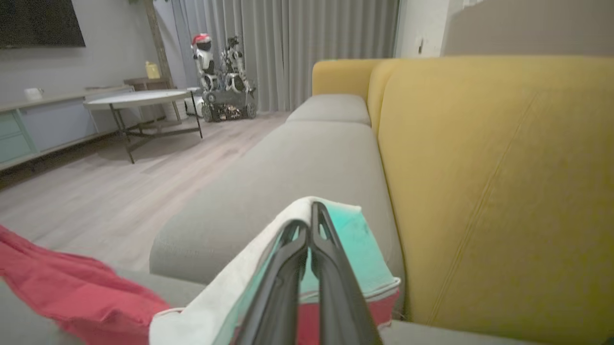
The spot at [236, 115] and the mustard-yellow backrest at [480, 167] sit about 320.5 cm from each other.
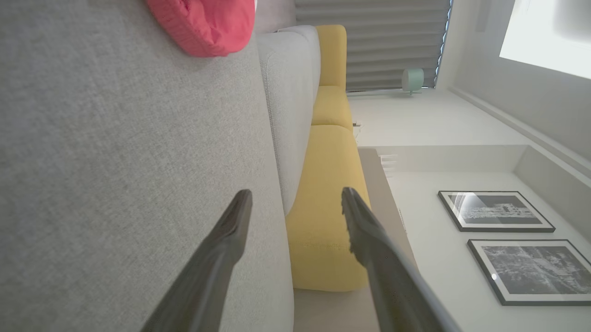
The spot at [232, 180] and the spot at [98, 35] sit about 15.8 cm from each other.
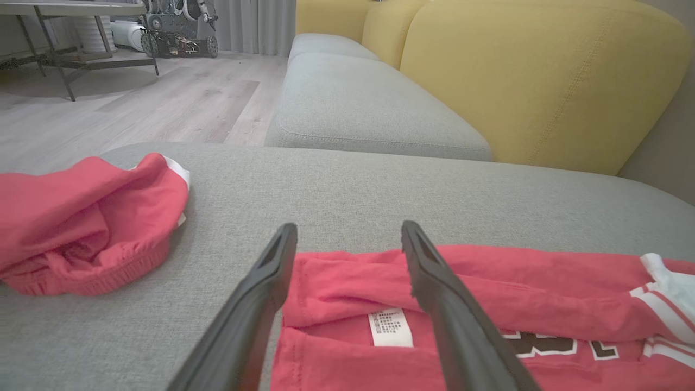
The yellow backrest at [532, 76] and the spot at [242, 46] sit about 351.4 cm from each other.
